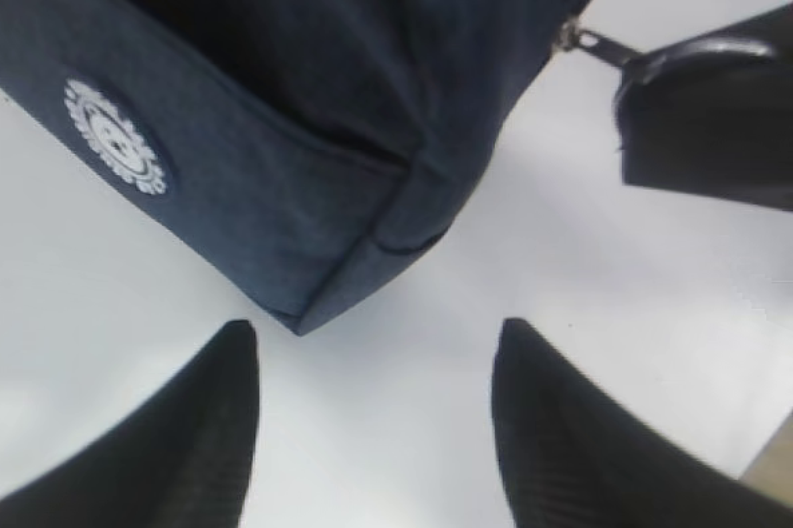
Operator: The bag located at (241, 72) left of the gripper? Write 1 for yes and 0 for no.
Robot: 1
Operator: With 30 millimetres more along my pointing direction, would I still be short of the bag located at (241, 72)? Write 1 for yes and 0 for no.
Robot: 0
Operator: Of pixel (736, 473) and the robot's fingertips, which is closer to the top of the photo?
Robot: the robot's fingertips
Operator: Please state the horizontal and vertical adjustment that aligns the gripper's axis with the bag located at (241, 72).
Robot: left by 25 millimetres / up by 51 millimetres
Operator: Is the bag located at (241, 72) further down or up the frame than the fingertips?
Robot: up
